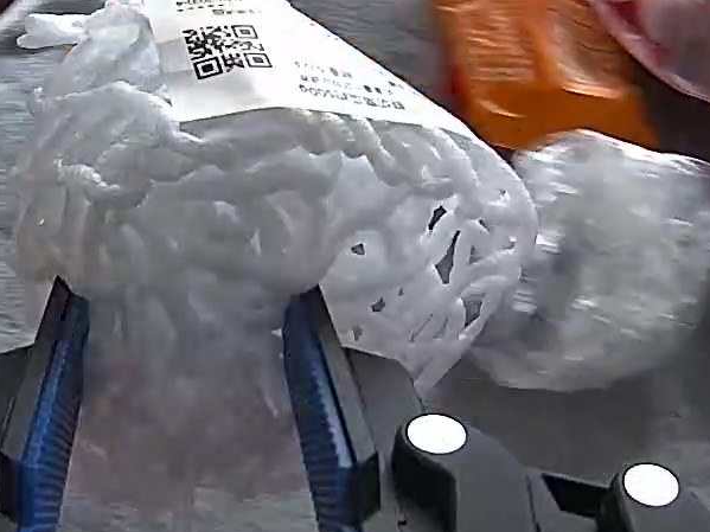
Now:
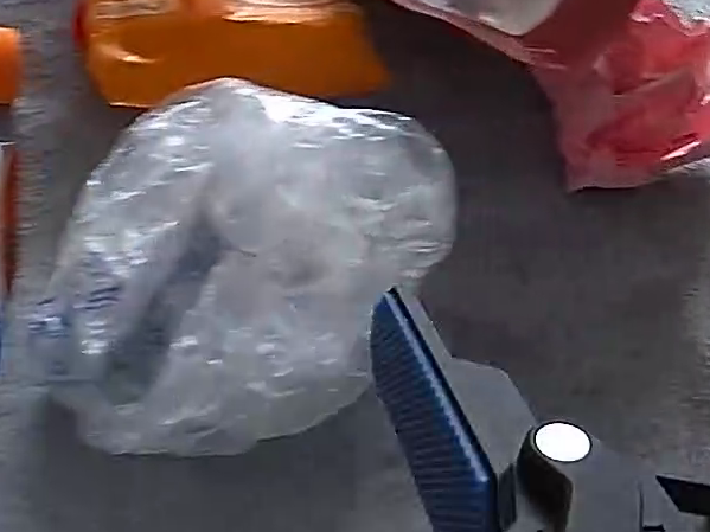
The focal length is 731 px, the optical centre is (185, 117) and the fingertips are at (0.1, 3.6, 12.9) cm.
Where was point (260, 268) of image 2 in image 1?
[616, 261]
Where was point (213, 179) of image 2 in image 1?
[585, 199]
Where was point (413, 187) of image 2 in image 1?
[704, 212]
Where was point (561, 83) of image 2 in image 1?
out of view
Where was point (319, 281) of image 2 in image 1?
[656, 271]
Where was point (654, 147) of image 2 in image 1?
out of view
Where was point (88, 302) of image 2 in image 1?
[517, 279]
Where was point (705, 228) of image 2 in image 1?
out of view
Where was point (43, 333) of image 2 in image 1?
[477, 299]
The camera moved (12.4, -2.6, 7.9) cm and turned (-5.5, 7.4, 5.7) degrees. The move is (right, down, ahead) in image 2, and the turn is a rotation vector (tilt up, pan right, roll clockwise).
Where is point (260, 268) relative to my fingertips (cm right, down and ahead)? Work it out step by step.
In image 1: (616, 261)
Lens distortion: too large to triangulate
Depth ≈ 20.1 cm
Right of the camera = (x - centre x) · depth / focal length = (260 - 185) · 20.1 / 731 = 2.1 cm
Down from the camera = (y - centre y) · depth / focal length = (268 - 117) · 20.1 / 731 = 4.2 cm
Offset = (right, down, depth) - fingertips = (2.1, 4.2, 20.1) - (0.1, 3.6, 12.9) = (2.0, 0.6, 7.2) cm
Between the fingers? no
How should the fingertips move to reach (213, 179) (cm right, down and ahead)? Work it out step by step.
In image 1: (585, 199)
Lens distortion: too large to triangulate
Depth ≈ 21.6 cm
Right of the camera = (x - centre x) · depth / focal length = (213 - 185) · 21.6 / 731 = 0.8 cm
Down from the camera = (y - centre y) · depth / focal length = (179 - 117) · 21.6 / 731 = 1.8 cm
Offset = (right, down, depth) - fingertips = (0.8, 1.8, 21.6) - (0.1, 3.6, 12.9) = (0.7, -1.8, 8.7) cm
Between the fingers? no
